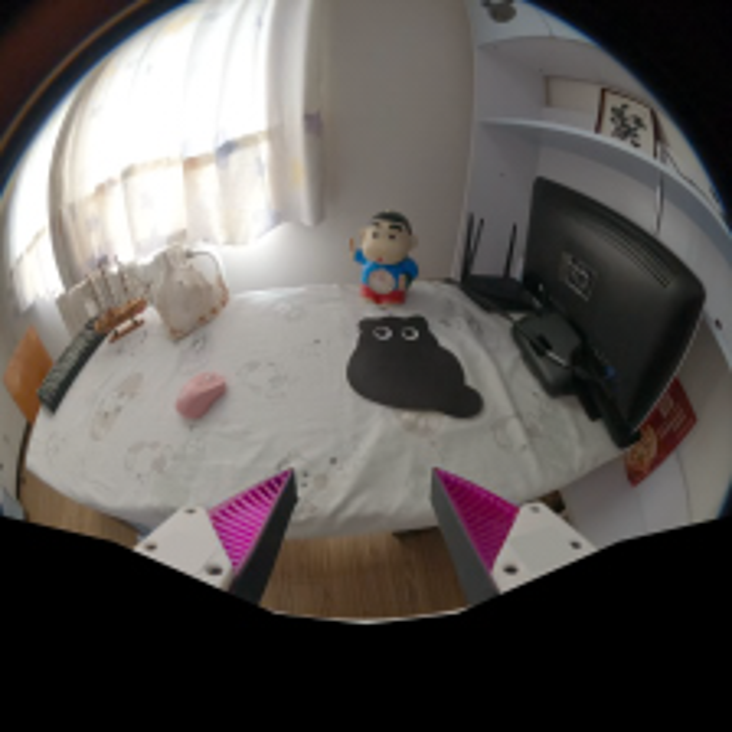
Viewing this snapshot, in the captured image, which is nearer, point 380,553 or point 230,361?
point 230,361

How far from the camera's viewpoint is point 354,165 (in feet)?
2.352

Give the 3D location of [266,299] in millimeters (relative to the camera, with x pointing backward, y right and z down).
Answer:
(-679, -252, -166)

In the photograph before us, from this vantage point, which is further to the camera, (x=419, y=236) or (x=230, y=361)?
(x=419, y=236)

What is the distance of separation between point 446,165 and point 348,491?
37.43 inches

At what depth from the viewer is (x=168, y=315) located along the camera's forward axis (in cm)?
53.4

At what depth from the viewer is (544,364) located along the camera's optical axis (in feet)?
1.604

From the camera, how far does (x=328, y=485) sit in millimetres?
355

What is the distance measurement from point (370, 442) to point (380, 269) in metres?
0.395

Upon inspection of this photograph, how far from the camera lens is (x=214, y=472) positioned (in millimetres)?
347

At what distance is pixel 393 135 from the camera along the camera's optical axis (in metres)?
0.658

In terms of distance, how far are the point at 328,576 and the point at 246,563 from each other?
3.215 ft

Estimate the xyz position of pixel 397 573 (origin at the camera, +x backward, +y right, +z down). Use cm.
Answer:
(-79.9, 10.7, 73.0)

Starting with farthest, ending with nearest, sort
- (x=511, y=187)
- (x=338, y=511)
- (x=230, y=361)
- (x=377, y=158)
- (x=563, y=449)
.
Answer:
(x=511, y=187)
(x=377, y=158)
(x=230, y=361)
(x=563, y=449)
(x=338, y=511)

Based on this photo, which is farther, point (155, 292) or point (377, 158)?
point (377, 158)

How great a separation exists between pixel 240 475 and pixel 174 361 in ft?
1.037

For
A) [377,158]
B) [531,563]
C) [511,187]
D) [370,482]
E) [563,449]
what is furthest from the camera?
[511,187]

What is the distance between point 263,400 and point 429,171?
835 millimetres

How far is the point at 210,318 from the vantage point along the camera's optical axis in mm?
611

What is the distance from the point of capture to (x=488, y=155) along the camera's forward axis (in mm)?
711

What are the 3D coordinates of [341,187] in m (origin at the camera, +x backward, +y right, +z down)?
(-0.760, -0.077, -0.547)

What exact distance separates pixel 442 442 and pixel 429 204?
30.82 inches

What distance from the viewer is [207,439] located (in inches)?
15.15
